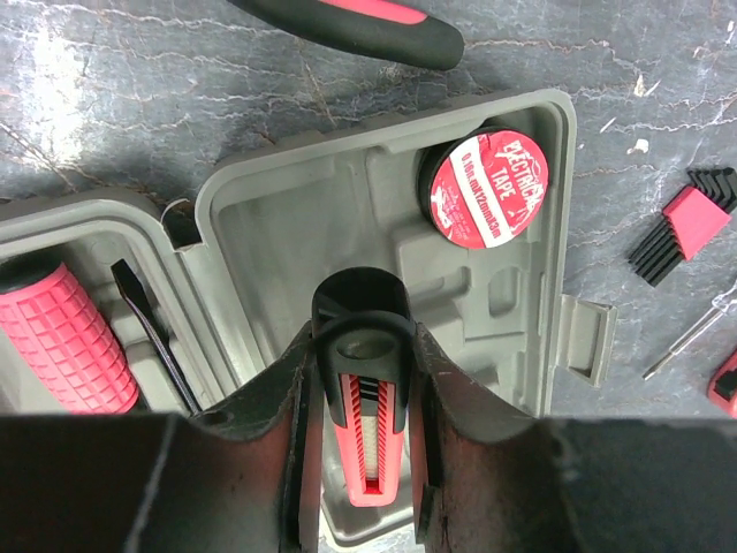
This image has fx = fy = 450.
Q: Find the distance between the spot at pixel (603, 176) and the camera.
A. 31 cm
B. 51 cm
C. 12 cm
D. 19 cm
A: D
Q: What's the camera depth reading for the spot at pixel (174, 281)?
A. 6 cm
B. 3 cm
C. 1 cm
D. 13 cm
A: D
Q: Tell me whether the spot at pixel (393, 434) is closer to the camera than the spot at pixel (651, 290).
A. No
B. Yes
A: B
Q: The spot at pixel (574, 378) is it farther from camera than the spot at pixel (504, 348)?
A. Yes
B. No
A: A
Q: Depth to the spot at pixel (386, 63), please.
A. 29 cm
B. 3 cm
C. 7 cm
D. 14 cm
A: D
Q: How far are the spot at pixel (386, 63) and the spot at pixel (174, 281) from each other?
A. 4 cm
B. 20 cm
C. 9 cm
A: C
